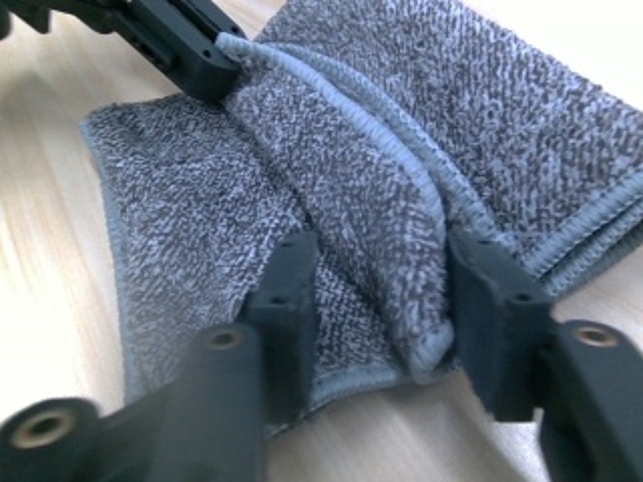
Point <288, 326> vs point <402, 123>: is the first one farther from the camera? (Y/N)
N.
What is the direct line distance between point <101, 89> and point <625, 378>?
About 238 millimeters.
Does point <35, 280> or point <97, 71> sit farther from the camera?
Point <97, 71>.
